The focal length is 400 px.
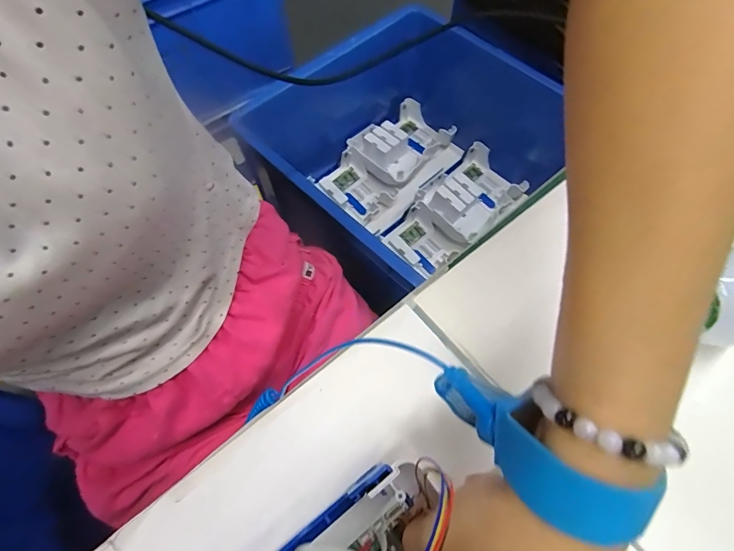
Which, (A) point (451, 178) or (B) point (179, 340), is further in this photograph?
(A) point (451, 178)

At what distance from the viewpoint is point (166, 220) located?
0.820 ft

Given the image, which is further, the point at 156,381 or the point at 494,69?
the point at 494,69

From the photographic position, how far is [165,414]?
34.9 centimetres

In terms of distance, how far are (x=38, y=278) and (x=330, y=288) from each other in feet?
0.940

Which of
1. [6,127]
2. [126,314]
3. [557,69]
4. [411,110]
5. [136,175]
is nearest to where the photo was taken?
[6,127]

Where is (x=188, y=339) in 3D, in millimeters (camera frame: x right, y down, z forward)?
(-150, 54, 335)

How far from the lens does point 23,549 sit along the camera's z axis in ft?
1.539

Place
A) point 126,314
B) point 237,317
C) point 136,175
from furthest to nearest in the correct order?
point 237,317 > point 126,314 > point 136,175

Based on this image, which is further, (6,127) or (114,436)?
(114,436)

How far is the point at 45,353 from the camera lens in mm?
255

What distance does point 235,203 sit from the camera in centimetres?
35.9

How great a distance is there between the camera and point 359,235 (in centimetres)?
48.8

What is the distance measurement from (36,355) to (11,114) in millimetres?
163

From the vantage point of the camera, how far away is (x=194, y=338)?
338 millimetres

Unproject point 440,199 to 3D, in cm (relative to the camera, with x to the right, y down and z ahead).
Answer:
(13.2, -13.6, 71.3)

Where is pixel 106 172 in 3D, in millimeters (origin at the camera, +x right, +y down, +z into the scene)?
(-125, -49, 191)

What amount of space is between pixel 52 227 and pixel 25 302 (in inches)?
1.78

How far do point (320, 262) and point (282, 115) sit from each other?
48.5 centimetres

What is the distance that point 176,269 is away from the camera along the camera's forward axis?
0.302m

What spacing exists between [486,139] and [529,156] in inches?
3.84

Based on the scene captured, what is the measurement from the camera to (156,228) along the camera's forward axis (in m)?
0.243

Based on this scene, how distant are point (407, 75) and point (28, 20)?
769mm
